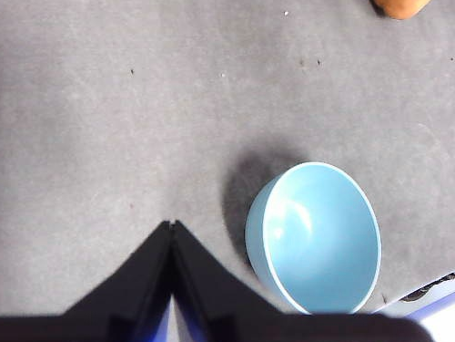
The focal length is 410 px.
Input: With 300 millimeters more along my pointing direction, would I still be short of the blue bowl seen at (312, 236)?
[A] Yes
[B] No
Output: [B]
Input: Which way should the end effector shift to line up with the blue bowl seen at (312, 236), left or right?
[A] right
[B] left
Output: [A]
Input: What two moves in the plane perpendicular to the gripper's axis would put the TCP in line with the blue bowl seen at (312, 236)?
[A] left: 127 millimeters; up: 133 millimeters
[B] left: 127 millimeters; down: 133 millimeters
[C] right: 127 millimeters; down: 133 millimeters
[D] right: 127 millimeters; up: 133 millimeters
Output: [C]
